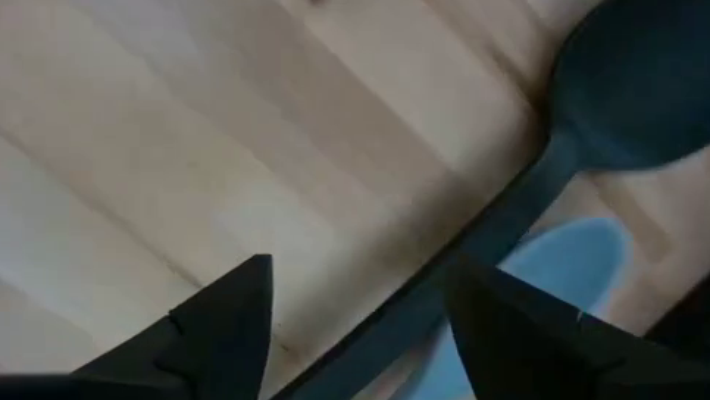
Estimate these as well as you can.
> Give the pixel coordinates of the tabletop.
(124, 128)
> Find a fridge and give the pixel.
not in frame
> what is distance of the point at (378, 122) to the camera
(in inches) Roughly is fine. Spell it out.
seven inches
